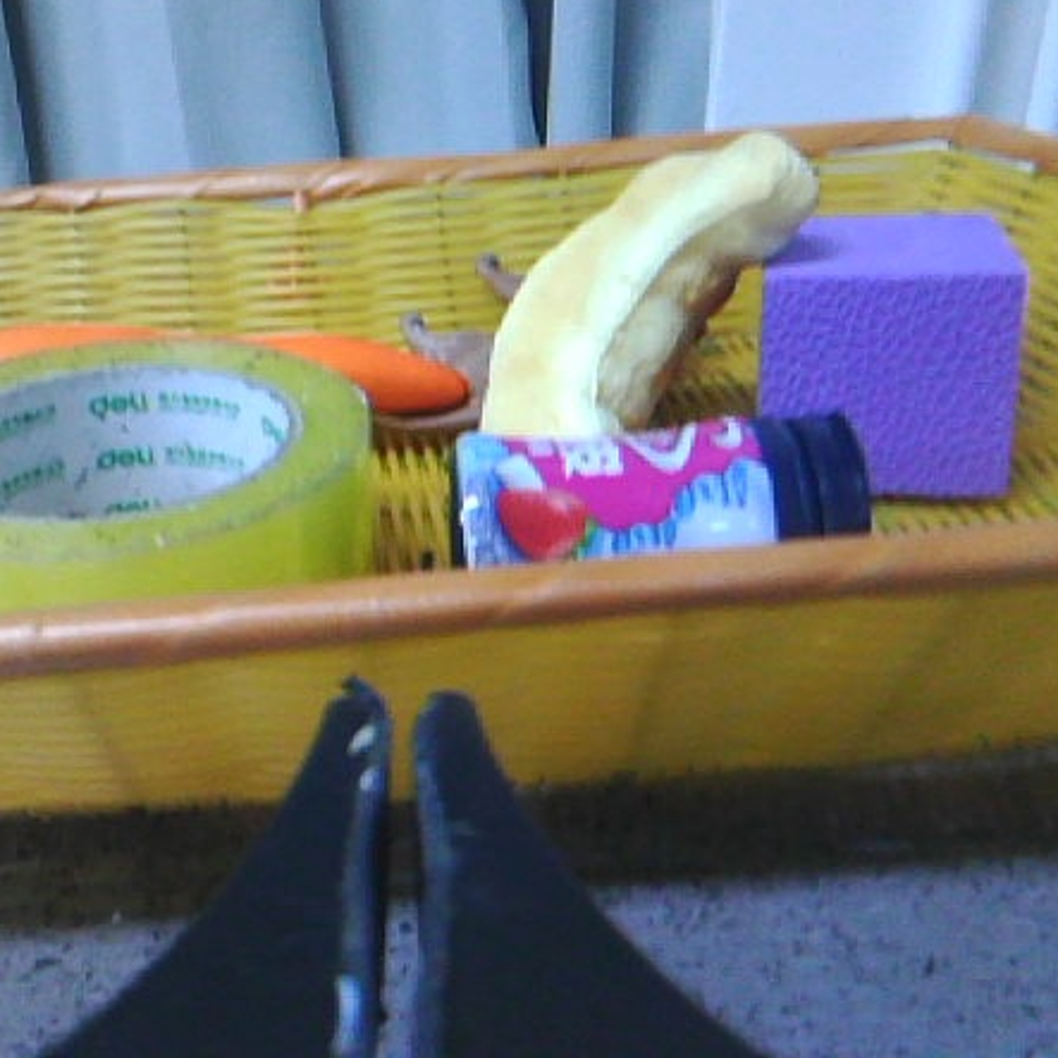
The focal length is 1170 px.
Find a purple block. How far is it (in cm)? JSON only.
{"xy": [892, 311], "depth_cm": 28.5}
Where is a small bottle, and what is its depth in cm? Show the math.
Location: (722, 483)
Edges: (455, 501), (865, 474)
Size in the image = √((865 - 455)² + (501 - 474)²) = 411 px
Physical size ≈ 7.9 cm
Depth = focal length · physical size / size in the image = 1170 · 7.9 / 411 = 22.5 cm
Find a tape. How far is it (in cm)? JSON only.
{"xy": [127, 471], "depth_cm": 29.9}
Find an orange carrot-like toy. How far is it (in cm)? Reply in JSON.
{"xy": [404, 383], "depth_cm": 34.6}
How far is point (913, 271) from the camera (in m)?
0.284
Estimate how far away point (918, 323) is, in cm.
28.4
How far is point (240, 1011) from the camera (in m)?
0.066
